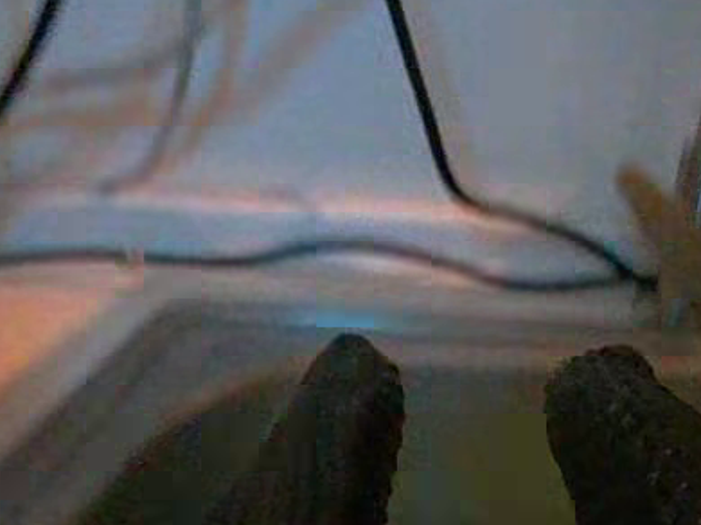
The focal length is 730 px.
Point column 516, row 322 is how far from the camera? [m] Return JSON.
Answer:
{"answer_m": 0.360}
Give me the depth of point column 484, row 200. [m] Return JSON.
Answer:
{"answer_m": 0.403}
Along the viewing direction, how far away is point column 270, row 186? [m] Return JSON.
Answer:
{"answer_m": 0.418}
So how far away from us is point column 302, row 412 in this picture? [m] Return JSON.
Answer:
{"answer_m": 0.082}
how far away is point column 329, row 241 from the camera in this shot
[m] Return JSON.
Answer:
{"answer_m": 0.417}
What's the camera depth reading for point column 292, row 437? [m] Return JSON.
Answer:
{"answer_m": 0.077}
